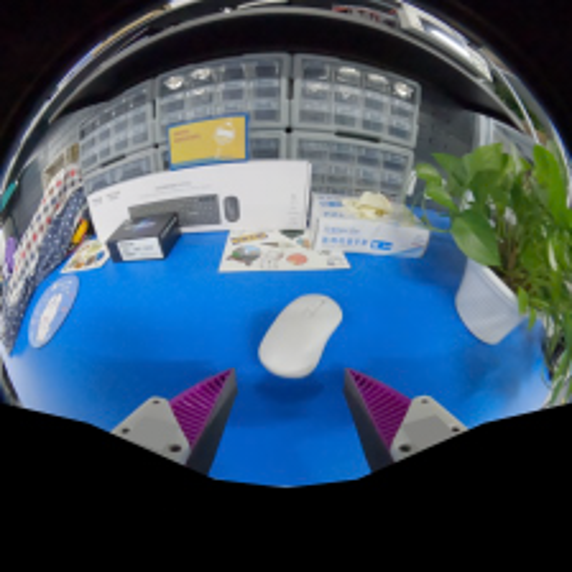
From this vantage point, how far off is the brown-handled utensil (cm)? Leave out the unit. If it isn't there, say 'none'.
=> none
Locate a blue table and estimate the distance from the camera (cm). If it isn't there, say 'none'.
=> [154, 358], 22.0 cm
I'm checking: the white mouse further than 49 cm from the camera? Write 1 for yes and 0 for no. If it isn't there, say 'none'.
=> 0
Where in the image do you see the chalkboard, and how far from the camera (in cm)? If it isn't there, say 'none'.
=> none
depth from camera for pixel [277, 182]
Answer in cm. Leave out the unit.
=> 37.0
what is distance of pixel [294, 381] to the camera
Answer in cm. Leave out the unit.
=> 21.3
